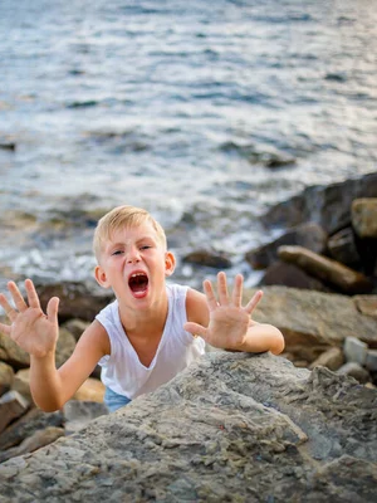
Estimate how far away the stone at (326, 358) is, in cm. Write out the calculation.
Endpoints: (310, 368), (339, 348)
True size ≈ 25.1 cm
Size in the image = √((339 − 310)² + (368 − 348)²) = 35 px
Focal length ≈ 510 px
Distance from the camera = focal length × true size / size in the image = 510 × 25.1 / 35 = 365.7 cm
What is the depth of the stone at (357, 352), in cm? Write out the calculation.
Endpoints: (342, 346), (367, 352)
True size ≈ 18.1 cm
Size in the image = √((367 − 342)² + (352 − 346)²) = 26 px
Distance from the camera = focal length × true size / size in the image = 510 × 18.1 / 26 = 355.0 cm
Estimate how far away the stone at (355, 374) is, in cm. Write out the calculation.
Endpoints: (339, 368), (370, 381)
True size ≈ 22.7 cm
Size in the image = √((370 − 339)² + (381 − 368)²) = 34 px
Distance from the camera = focal length × true size / size in the image = 510 × 22.7 / 34 = 340.5 cm
